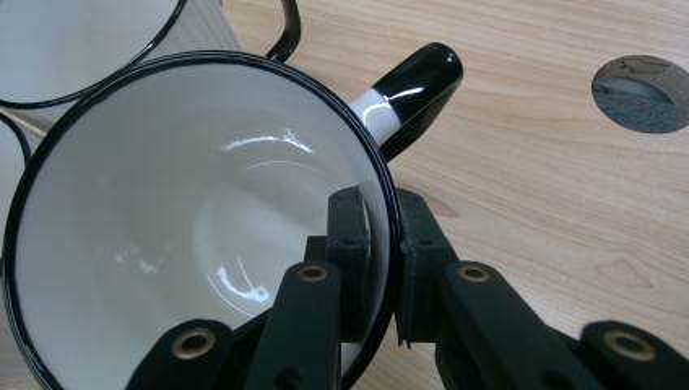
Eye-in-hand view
[request] What's the z-distance of the spot at 636,212 from the camera in m? Round it. Reply in plain English.
[reply] That's 0.16m.
[request] what's the real distance the spot at 548,111 to the spot at 320,356
I need it in m. Round it. Reply in plain English.
[reply] That's roughly 0.19m.
[request] From the camera, how far is the spot at 658,238 in m? Round it. Reply in plain English.
[reply] The spot at 658,238 sits about 0.16m away.
